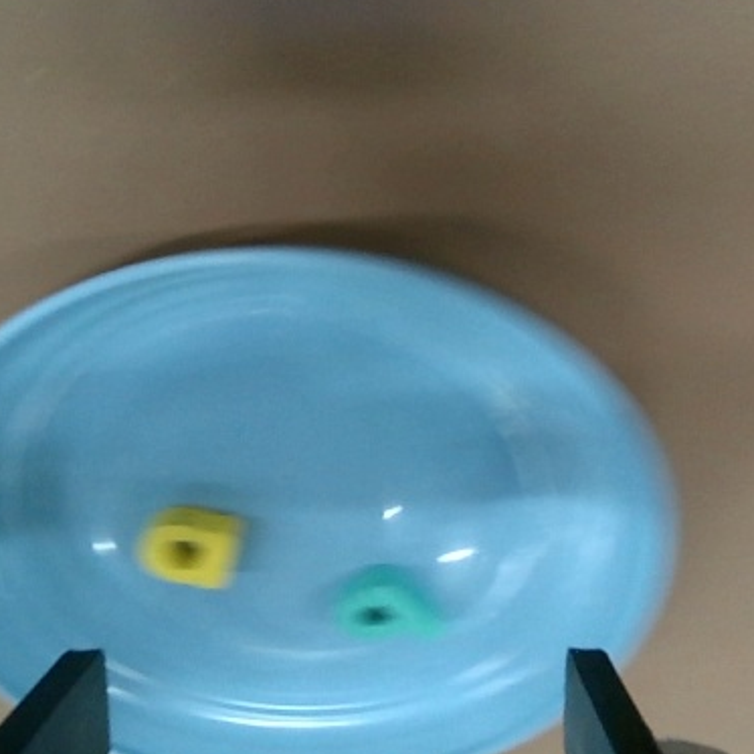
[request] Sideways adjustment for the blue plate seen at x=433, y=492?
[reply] Approximately 0.9 inches right.
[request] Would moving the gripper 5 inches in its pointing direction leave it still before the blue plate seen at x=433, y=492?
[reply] No
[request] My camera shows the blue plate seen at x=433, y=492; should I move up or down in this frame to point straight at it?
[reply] Should be up.
